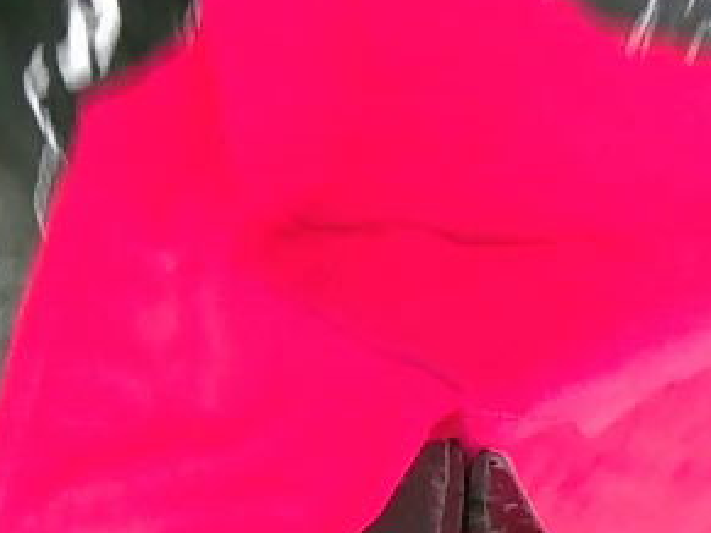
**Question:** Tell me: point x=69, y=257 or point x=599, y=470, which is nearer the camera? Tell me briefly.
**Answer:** Checking point x=69, y=257 against point x=599, y=470, the one with less depth is point x=69, y=257.

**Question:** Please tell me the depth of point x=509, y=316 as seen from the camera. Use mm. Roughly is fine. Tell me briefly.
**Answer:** Relative to the camera, point x=509, y=316 sits at a depth of 367 millimetres.

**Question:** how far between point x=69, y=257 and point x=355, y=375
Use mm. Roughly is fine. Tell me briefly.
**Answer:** The distance of point x=69, y=257 from point x=355, y=375 is about 105 millimetres.

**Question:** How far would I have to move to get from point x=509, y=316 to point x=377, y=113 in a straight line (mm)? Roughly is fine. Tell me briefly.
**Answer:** Measured in 3D, the distance from point x=509, y=316 to point x=377, y=113 is 91 millimetres.

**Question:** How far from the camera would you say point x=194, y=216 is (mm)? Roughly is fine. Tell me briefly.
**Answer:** Point x=194, y=216 has a depth from the camera of 338 millimetres.

